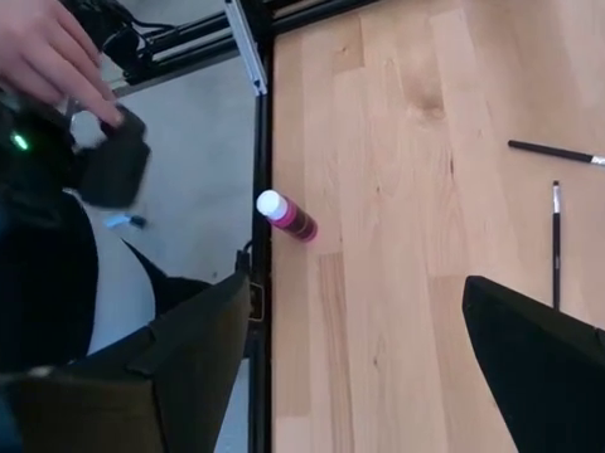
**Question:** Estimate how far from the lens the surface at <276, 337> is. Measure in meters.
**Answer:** 0.491 meters

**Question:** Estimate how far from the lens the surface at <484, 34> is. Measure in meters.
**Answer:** 0.497 meters

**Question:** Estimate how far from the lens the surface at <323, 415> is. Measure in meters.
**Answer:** 0.439 meters

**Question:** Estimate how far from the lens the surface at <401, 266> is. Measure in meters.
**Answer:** 0.453 meters

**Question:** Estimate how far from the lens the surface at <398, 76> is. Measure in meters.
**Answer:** 0.531 meters

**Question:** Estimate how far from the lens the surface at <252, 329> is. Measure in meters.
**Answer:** 0.488 meters

